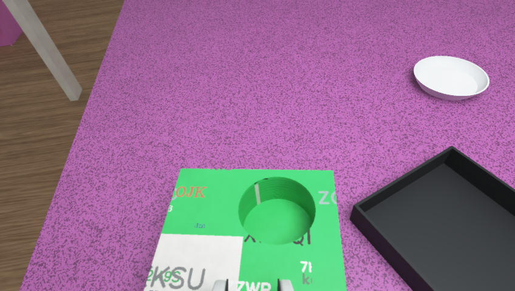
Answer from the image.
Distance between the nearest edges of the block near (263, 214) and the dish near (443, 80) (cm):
18.7
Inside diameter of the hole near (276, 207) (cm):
5.0
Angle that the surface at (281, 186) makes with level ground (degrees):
90
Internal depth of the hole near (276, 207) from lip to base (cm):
2.9
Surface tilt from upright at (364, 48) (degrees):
90
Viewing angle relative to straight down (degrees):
42
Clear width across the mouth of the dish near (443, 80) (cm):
7.3
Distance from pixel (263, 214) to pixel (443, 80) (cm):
27.4
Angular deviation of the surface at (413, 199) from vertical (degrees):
90
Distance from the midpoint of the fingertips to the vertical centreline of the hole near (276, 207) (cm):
5.6
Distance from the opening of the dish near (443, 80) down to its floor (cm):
1.0
